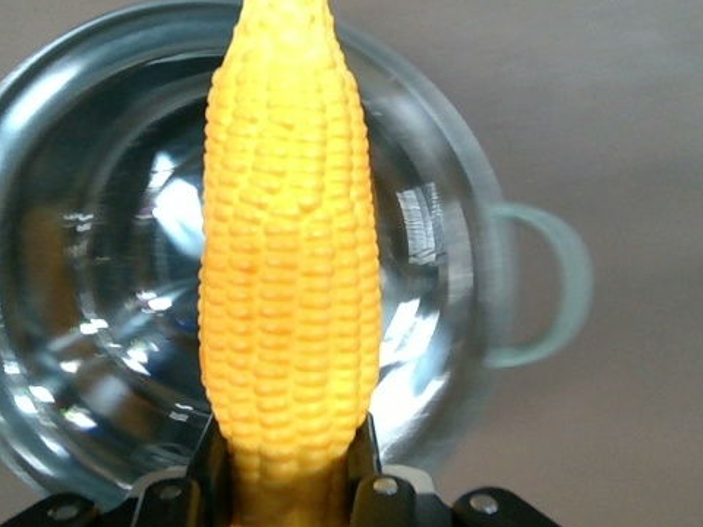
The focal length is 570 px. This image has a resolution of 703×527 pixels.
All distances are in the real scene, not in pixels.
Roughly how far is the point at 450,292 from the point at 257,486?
13.8 centimetres

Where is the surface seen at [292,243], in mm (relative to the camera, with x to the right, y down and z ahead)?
(-14, -5, 134)

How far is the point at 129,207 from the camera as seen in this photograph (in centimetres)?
31.2

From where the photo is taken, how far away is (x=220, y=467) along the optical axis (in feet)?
0.44

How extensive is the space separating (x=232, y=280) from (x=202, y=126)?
18.6cm

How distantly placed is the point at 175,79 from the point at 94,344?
0.512 feet

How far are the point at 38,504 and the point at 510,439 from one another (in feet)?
1.02

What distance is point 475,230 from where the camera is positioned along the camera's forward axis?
0.24 m

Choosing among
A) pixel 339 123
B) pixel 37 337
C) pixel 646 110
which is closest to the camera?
pixel 339 123

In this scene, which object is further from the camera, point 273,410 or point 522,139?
point 522,139

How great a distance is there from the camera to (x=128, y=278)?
327 mm

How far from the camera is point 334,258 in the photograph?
0.14 meters

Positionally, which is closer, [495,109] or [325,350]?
[325,350]

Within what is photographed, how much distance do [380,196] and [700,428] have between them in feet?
0.85

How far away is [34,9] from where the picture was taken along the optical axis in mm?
334

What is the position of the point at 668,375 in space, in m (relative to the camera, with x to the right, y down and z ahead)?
(0.197, 0.069, 0.361)

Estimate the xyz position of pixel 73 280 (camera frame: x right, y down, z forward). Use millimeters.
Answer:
(-149, 9, 298)

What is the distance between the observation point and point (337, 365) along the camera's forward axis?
0.459 feet

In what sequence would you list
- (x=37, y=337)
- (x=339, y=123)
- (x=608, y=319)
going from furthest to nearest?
(x=608, y=319), (x=37, y=337), (x=339, y=123)

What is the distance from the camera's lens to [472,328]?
250mm

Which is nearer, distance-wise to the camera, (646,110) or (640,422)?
(646,110)

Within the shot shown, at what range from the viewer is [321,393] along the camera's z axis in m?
0.14

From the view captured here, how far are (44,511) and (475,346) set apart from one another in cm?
18.2
